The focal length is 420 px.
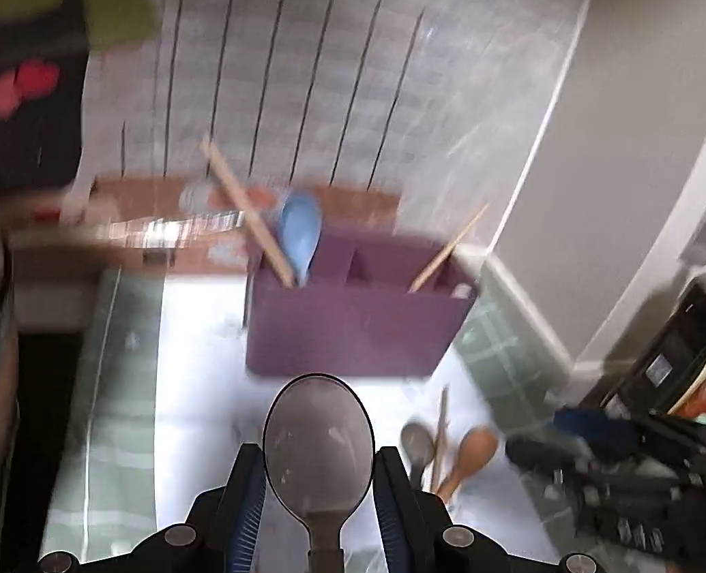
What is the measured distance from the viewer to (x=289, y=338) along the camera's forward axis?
31.1cm

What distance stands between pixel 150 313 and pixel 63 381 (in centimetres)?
10.8

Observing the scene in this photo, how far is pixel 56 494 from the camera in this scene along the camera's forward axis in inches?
7.67

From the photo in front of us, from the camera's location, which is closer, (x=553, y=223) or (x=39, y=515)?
(x=39, y=515)

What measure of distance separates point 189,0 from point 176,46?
4.3 cm

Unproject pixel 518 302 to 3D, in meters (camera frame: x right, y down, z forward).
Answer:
(0.191, 0.014, 0.457)

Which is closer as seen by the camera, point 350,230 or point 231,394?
point 231,394

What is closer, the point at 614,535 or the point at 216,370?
the point at 614,535

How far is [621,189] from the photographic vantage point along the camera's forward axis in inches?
13.12

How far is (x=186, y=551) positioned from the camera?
0.062 meters

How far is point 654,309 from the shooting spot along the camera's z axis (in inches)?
14.19

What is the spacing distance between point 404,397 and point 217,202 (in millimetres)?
254

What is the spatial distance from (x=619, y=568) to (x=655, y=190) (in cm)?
32.7

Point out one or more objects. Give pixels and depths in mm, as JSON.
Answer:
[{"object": "grey spoon", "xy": [318, 444], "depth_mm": 107}]

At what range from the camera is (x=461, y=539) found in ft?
0.232

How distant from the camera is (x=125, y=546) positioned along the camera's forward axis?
0.609ft

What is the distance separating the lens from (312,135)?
373 millimetres

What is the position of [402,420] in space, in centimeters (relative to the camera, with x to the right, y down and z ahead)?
(4.3, 11.3, 34.2)
